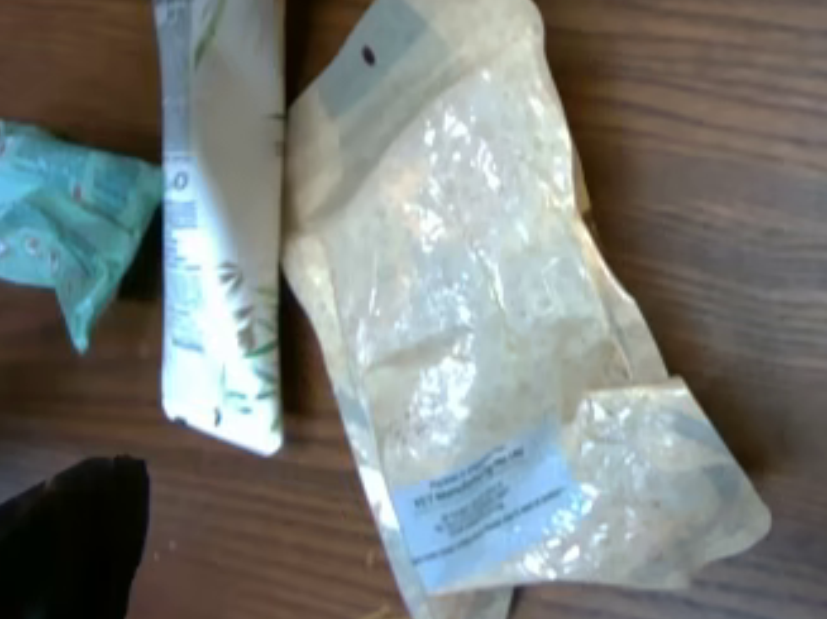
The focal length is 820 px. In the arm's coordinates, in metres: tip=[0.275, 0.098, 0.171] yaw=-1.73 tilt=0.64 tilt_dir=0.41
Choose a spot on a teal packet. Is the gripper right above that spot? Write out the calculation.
Teal packet: pixel (61, 198)
Spot straight below the gripper: (748, 365)
Offset right in the image: about -0.291 m
Offset up in the image: about 0.063 m
Image right, in the arm's axes = (cos(yaw), sin(yaw)) = (cos(-1.73), sin(-1.73)) = (-0.159, -0.987)
Image up, in the arm's axes = (-sin(yaw), cos(yaw)) = (0.987, -0.159)
Move = offset right * image right + offset up * image up = -0.291 * (-0.159, -0.987) + 0.063 * (0.987, -0.159) = (0.108, 0.277) m
Goal = tip + move = (0.275, 0.098) + (0.108, 0.277) = (0.383, 0.375) m
Distance to move = sqrt(0.108^2 + 0.277^2) = 0.297 m
Lined up (within 0.02 m)? 0.297 >= 0.02, so no
